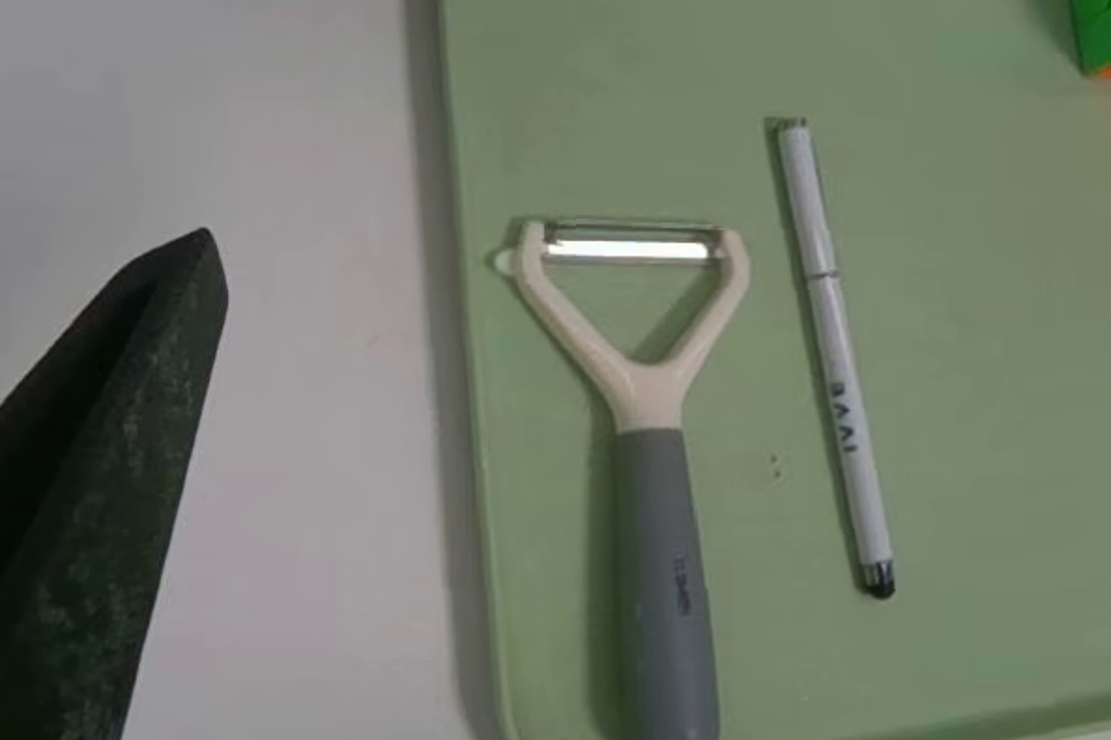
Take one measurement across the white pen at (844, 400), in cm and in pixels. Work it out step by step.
True span ≈ 14.0 cm
Edge pixels: (790, 118), (882, 597)
Span in pixels = √((882 − 790)² + (597 − 118)²) = 488 px
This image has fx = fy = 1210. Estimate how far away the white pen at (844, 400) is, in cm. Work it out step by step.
Depth = focal length × true span ÷ span in pixels = 1210 × 14.0 ÷ 488 = 34.7 cm
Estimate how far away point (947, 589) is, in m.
0.35
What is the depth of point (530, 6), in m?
0.34
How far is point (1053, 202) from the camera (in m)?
0.39
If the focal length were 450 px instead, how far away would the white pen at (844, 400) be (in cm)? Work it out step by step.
Depth = focal length × true span ÷ span in pixels = 450 × 14.0 ÷ 488 = 12.9 cm
